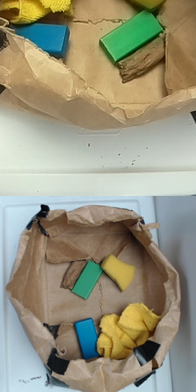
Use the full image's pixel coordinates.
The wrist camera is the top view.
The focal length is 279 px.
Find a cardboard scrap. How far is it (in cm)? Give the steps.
Pixel: (140, 62)
Edges: (120, 75), (164, 45)
Size in the image = √((164 − 120)² + (75 − 45)²) = 53 px
Physical size ≈ 5.5 cm
Distance from the camera = focal length × physical size / size in the image = 279 × 5.5 / 53 = 29.0 cm
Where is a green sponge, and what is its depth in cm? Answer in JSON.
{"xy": [131, 35], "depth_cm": 28.7}
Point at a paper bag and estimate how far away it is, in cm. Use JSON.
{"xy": [59, 82], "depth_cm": 17.2}
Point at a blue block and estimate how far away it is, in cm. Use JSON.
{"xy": [44, 38], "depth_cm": 27.6}
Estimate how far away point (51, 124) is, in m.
0.30
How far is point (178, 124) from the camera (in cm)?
29.3
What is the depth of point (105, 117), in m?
0.17
